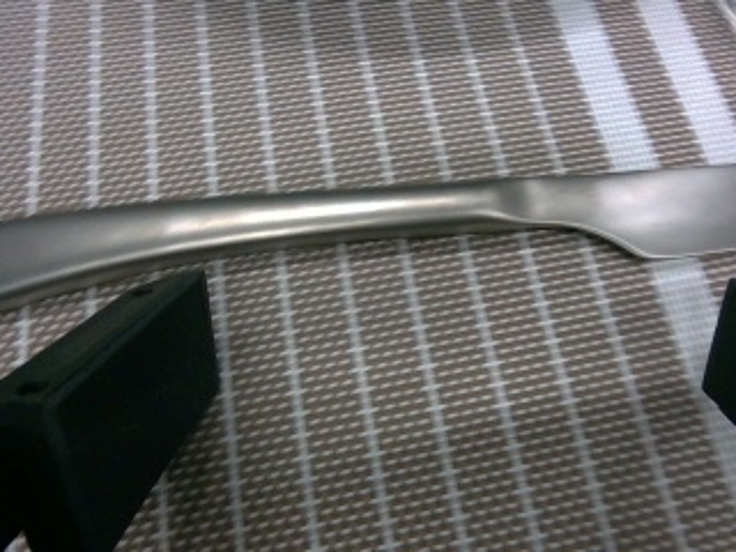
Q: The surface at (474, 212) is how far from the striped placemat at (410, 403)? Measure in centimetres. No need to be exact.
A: 4 centimeters
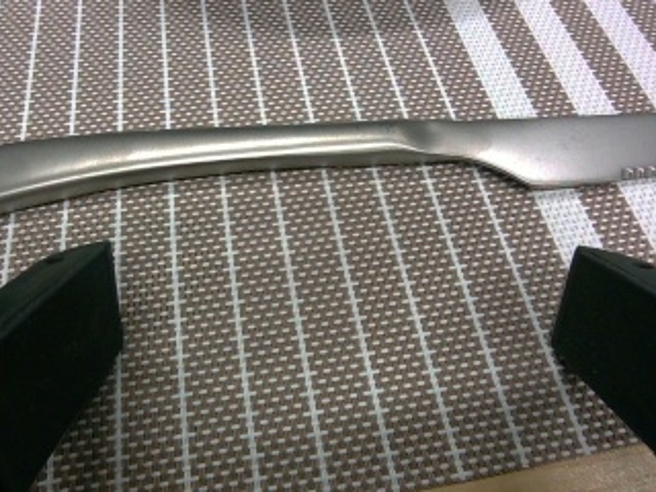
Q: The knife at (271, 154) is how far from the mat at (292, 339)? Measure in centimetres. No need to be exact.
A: 4 centimeters
